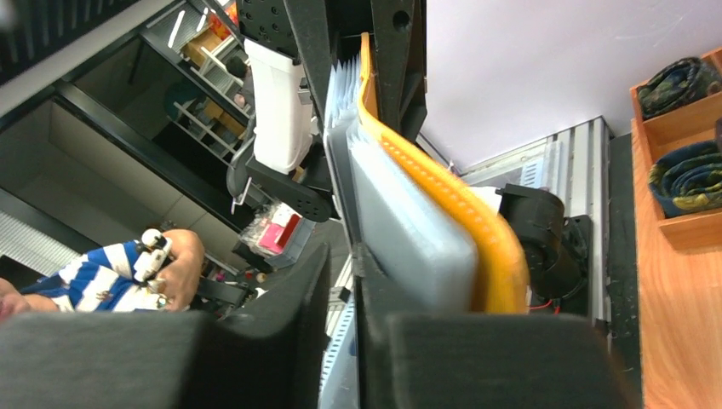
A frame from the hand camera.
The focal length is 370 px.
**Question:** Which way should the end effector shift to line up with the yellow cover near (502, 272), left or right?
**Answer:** right

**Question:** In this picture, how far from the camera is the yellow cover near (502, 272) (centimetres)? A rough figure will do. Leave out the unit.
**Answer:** 7

